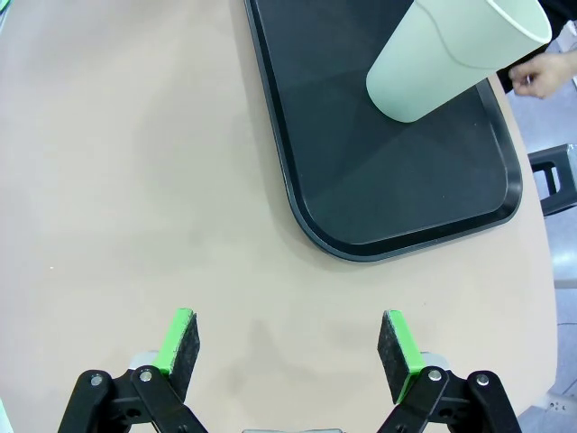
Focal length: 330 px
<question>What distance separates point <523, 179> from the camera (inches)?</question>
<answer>approximately 12.3 in</answer>
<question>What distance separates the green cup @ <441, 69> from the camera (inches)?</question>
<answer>approximately 7.4 in</answer>
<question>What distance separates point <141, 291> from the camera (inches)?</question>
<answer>approximately 8.8 in</answer>
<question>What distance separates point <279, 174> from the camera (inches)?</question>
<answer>approximately 10.1 in</answer>
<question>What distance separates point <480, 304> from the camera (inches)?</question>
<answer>approximately 10.9 in</answer>
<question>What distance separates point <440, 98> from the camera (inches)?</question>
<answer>approximately 9.0 in</answer>
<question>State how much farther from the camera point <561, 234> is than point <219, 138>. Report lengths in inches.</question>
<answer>approximately 47.7 in</answer>
